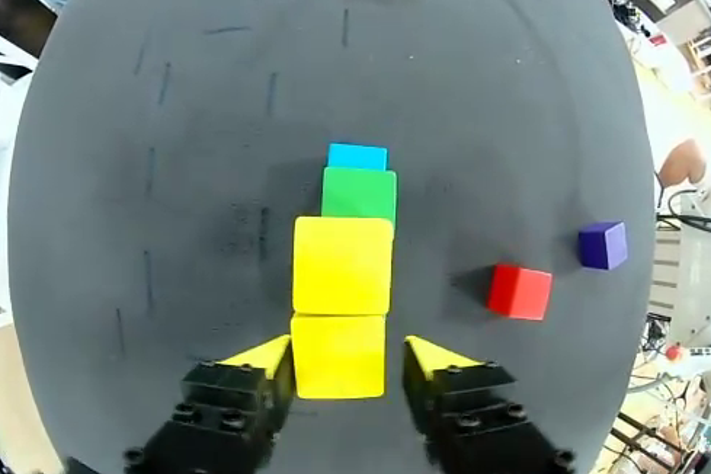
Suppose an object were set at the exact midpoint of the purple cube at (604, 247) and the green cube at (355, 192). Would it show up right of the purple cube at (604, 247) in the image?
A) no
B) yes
A)

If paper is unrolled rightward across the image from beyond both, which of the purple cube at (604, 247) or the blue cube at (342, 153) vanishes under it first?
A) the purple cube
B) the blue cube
B)

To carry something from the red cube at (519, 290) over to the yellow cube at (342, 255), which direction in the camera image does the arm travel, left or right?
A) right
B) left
B)

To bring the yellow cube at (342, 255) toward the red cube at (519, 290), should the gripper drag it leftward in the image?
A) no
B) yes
A)

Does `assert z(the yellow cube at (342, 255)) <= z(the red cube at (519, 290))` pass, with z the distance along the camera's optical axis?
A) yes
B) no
A)

